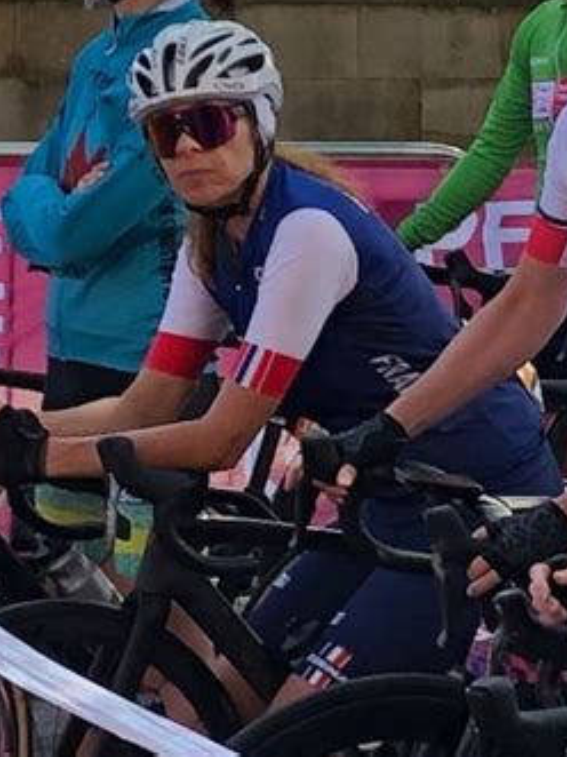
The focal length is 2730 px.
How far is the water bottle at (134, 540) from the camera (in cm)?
560.5
